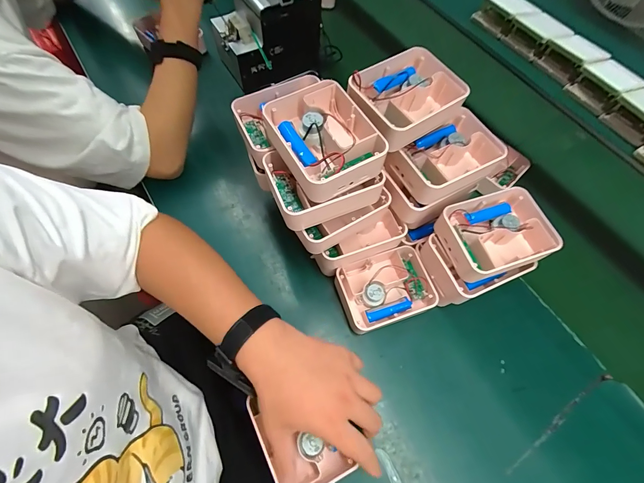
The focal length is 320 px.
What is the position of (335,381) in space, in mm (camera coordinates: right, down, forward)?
(13, 142, 322)

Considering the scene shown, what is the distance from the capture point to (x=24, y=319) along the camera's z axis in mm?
234

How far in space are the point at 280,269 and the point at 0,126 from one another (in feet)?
1.340

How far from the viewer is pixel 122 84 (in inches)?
29.99

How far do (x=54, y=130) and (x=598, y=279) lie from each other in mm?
836

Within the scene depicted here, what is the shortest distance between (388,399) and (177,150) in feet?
1.593

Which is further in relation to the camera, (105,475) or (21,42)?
(21,42)

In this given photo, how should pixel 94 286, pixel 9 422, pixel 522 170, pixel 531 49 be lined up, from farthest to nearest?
pixel 531 49 → pixel 522 170 → pixel 94 286 → pixel 9 422

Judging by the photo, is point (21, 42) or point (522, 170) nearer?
point (21, 42)

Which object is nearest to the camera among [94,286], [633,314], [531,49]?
[94,286]

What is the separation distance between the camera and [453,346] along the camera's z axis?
0.456 m

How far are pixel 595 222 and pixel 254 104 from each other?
1.902ft

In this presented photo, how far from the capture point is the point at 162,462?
0.355 meters

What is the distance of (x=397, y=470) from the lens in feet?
1.291

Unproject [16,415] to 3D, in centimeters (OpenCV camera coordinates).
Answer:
(-19.7, 11.2, 20.6)

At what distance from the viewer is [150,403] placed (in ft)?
1.239

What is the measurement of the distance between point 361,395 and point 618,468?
1.165 feet

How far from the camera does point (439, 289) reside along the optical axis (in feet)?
1.483

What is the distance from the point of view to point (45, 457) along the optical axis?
0.220 meters

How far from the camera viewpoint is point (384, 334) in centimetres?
46.5

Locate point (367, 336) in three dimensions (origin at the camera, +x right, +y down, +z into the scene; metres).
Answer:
(0.067, 0.140, 0.468)

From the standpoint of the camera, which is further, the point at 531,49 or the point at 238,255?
the point at 531,49

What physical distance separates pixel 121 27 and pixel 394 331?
0.961 m
